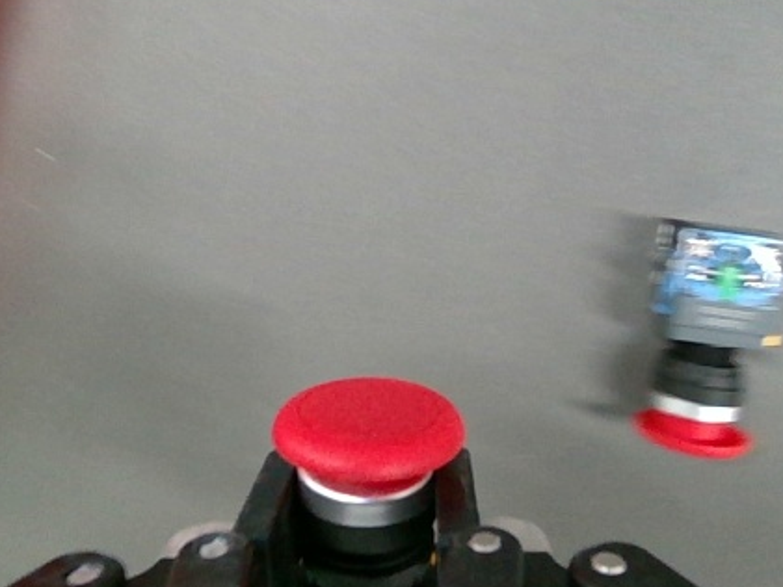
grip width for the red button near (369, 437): 36 millimeters.
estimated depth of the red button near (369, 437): 131 millimeters.
